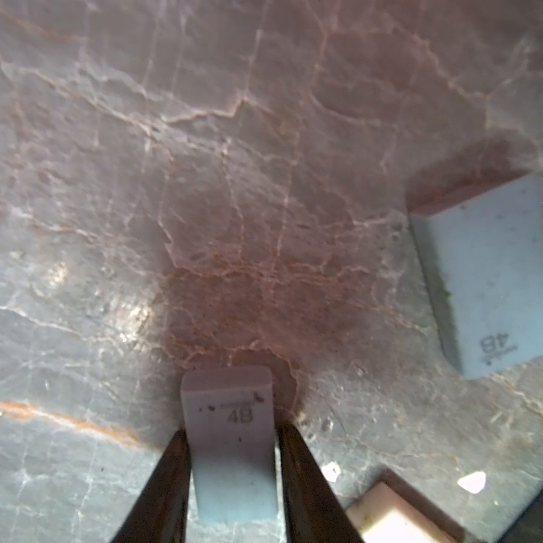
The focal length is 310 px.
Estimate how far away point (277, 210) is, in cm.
7.8
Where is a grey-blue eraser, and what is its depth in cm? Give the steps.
Pixel: (478, 231)
Endpoints: (470, 186), (515, 364)
Size in the image = √((515 - 470)² + (364 - 186)²) = 184 px
Actual size ≈ 4.5 cm
Distance = focal length · actual size / size in the image = 310 · 4.5 / 184 = 7.6 cm
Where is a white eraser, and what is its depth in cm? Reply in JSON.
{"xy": [385, 519], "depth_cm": 9.3}
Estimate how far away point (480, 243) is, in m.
0.071
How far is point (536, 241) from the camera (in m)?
0.070
